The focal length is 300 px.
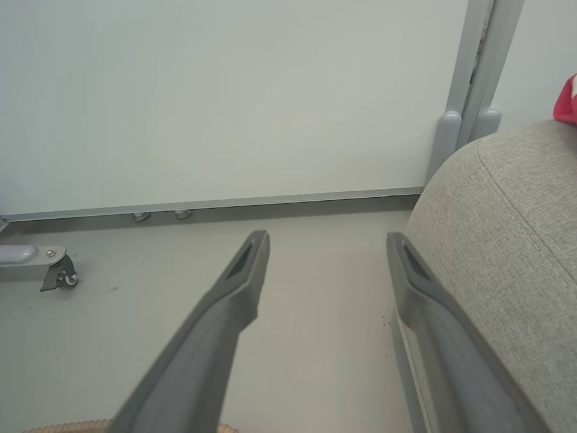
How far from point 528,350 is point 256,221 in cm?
52.7

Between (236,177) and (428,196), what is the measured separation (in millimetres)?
367

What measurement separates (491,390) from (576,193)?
16.4 cm

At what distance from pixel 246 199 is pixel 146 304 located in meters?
0.25

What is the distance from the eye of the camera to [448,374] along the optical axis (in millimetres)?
60

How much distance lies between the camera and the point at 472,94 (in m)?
0.42

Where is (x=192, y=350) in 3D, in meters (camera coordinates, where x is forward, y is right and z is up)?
(0.069, -0.022, -0.031)

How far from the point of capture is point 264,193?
1.863ft

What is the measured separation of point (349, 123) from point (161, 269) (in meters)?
0.43

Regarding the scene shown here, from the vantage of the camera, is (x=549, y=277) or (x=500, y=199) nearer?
(x=549, y=277)

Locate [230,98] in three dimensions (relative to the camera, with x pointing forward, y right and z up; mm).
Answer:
(452, -87, 179)

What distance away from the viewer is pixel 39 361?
463 mm

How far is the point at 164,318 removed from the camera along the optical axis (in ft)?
1.60

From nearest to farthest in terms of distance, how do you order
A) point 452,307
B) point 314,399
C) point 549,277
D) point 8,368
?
1. point 452,307
2. point 549,277
3. point 314,399
4. point 8,368

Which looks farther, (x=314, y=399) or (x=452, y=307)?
(x=314, y=399)

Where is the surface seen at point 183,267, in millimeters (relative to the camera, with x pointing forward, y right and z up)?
(562, -194, -94)

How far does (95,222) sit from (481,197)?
0.76 metres

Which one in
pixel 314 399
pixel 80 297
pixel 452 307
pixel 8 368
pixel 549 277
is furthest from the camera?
pixel 80 297

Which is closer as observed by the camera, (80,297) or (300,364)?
(300,364)

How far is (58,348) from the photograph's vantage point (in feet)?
1.56

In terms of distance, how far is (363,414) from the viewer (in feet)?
1.12

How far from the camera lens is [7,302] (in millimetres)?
555

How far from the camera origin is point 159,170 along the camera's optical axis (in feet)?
1.79
